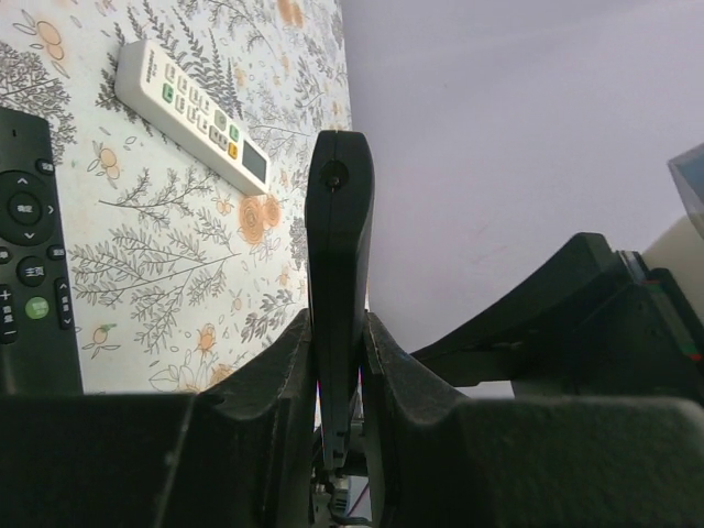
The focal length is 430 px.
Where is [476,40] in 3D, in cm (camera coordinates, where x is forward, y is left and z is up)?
(69.1, -21.5, 36.8)

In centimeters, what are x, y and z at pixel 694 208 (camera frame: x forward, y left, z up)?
(12.2, -10.1, 1.7)

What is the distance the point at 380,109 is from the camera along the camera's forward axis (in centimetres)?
74.5

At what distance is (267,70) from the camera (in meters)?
0.420

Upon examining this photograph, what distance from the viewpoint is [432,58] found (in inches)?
28.03

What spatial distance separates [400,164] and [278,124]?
0.351 m

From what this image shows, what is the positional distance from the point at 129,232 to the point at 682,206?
0.748 m

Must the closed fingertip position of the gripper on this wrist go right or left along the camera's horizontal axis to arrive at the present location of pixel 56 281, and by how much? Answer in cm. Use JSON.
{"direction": "left", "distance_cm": 11.9}

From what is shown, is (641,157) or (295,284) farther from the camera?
(641,157)

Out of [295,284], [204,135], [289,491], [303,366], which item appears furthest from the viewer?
[295,284]

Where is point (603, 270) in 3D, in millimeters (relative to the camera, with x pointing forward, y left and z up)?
(152, -92, -1)

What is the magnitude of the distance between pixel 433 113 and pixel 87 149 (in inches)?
24.11

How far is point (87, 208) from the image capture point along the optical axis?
0.213 metres

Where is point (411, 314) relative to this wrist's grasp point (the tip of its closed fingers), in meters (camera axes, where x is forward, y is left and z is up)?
(0.626, -0.124, -0.065)

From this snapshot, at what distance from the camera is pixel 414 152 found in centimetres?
73.8

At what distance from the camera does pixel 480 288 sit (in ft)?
2.417

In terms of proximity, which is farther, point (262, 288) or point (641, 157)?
point (641, 157)

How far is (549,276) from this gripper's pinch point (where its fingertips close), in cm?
8.7

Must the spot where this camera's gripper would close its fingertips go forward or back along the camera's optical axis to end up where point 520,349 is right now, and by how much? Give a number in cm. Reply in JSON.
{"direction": "forward", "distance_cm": 4.4}

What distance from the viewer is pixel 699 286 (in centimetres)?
14.1

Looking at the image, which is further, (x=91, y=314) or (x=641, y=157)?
(x=641, y=157)

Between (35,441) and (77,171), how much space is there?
0.708ft

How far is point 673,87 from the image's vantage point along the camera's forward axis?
0.625m

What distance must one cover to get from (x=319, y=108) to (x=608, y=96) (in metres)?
0.447

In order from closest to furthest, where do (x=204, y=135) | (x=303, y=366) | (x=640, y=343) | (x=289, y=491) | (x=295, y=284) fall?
(x=289, y=491) → (x=303, y=366) → (x=640, y=343) → (x=204, y=135) → (x=295, y=284)

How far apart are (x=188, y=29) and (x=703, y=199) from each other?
0.317m

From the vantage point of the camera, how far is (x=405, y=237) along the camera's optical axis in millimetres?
760
